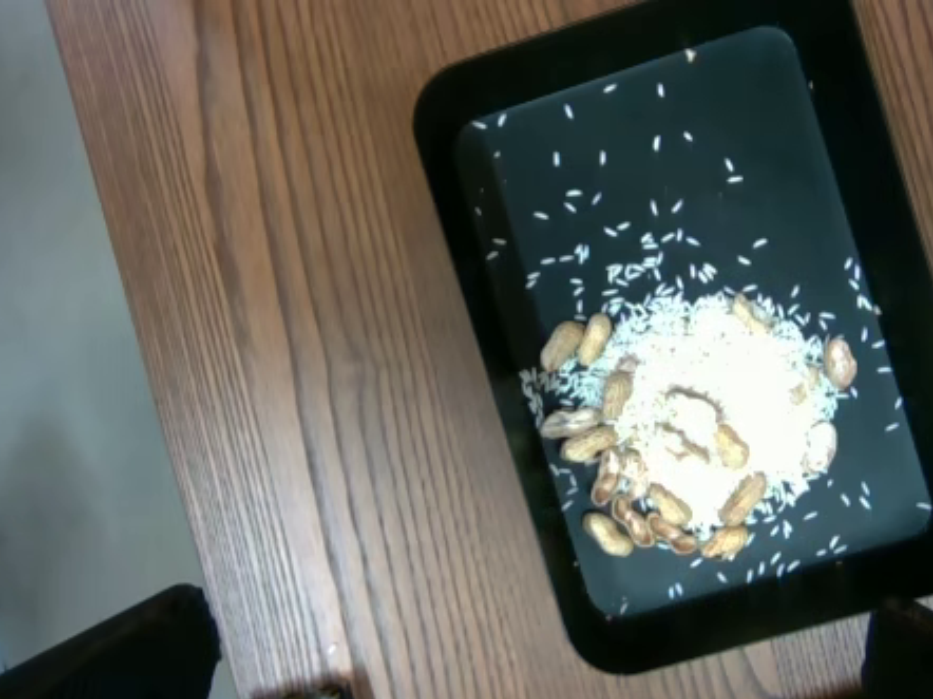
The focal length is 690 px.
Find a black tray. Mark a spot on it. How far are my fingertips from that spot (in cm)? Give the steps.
Where the fingertips would meet: at (535, 625), depth ≈ 9.5 cm
Black tray: at (773, 98), depth ≈ 31.7 cm
Forward = object depth - fingertip depth = 31.7 - 9.5 = 22.2 cm
Right of the fingertips ≈ 10.8 cm
Down from the fingertips ≈ -16.6 cm
Total distance = sqrt(forward^2 + right^2 + down^2) = sqrt(22.2^2 + 10.8^2 + (-16.6)^2) = 29.7 cm
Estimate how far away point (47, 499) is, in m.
1.177
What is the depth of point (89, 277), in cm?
115.4
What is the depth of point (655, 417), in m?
0.316
